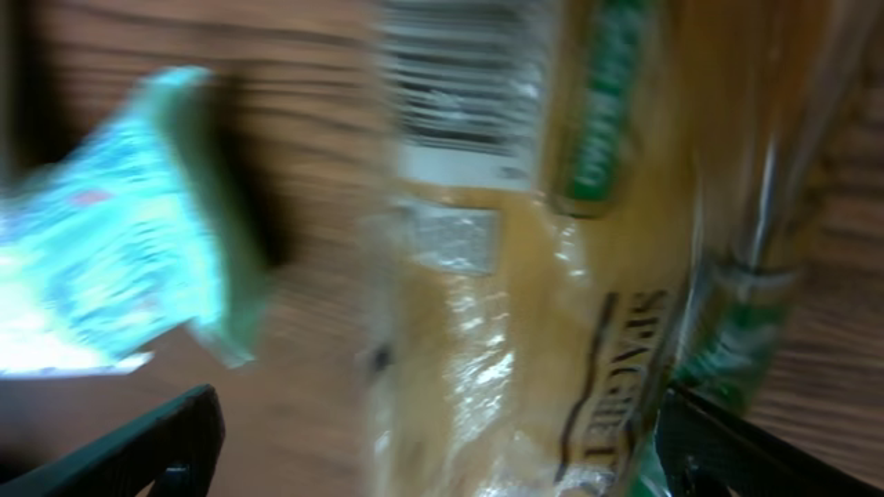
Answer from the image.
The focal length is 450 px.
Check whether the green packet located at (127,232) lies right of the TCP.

nope

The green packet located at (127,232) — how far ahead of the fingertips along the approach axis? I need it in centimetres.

5 cm

